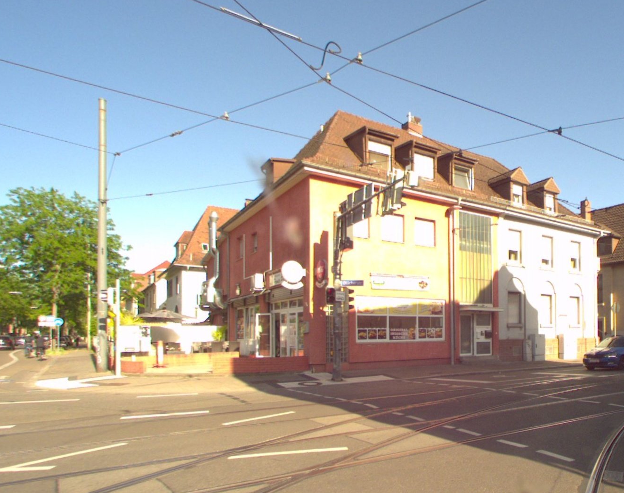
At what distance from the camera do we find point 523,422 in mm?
6682

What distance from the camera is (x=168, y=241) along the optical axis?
46.0 metres

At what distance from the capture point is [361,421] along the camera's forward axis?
24.8ft

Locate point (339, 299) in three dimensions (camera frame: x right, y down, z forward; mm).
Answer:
(997, 1764, 15702)

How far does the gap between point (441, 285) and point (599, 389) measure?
1009 cm

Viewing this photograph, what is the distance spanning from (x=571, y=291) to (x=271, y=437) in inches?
906

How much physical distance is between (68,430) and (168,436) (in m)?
2.01

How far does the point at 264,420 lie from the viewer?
8.09 meters

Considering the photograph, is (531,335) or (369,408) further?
(531,335)

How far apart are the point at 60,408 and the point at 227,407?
12.3 feet

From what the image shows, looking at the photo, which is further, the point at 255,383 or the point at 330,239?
the point at 330,239

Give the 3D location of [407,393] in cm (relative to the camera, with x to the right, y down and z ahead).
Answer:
(239, 360, 1088)

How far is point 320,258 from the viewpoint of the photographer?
699 inches

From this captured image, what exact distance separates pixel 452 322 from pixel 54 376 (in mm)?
16500

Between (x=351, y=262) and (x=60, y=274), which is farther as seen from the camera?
(x=60, y=274)

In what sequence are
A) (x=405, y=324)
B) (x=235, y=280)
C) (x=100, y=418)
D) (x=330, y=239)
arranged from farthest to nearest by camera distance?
(x=235, y=280) > (x=405, y=324) > (x=330, y=239) > (x=100, y=418)

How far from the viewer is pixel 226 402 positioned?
36.6 ft

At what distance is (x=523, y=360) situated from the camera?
2098cm

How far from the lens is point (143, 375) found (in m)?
17.4

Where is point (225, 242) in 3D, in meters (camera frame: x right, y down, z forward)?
(-4.66, -0.08, 28.90)

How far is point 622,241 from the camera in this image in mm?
32731

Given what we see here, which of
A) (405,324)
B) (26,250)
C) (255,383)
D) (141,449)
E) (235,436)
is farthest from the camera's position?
(26,250)

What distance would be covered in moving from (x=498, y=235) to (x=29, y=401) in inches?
754
